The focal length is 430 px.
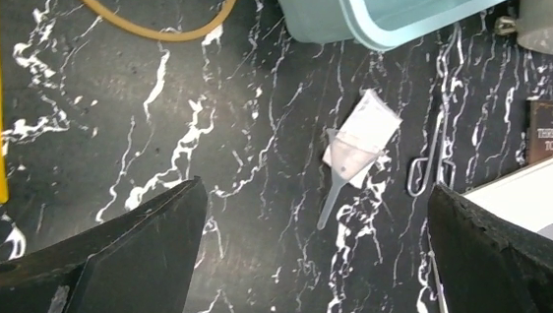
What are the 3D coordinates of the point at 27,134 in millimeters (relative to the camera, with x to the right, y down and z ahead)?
(-188, -17, 341)

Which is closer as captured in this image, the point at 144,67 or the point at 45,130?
the point at 45,130

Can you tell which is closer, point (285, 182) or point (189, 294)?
point (189, 294)

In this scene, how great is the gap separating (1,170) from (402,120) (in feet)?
1.279

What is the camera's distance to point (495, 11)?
54.7cm

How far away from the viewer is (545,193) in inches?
23.14

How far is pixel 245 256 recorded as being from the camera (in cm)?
42.4

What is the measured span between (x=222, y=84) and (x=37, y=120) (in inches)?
5.91

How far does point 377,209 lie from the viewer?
19.20 inches

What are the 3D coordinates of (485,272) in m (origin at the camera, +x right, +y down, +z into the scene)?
(0.048, 0.027, 0.094)

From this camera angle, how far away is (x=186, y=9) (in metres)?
0.381

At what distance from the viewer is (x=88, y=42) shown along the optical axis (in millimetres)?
352

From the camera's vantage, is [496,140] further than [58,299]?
Yes

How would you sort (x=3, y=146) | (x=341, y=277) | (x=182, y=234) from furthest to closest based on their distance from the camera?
1. (x=341, y=277)
2. (x=3, y=146)
3. (x=182, y=234)

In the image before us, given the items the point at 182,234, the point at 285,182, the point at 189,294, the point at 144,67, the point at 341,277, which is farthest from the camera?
the point at 341,277

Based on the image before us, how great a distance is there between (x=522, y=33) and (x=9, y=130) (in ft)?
1.830

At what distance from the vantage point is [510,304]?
0.270ft

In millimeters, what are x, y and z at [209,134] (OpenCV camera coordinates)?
(-60, -21, 399)

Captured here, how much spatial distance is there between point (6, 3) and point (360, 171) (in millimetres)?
349

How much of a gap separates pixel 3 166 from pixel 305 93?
263 mm

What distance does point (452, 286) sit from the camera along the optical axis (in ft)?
0.390

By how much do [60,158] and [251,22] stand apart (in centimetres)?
20.3

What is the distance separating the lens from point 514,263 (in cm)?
8.0
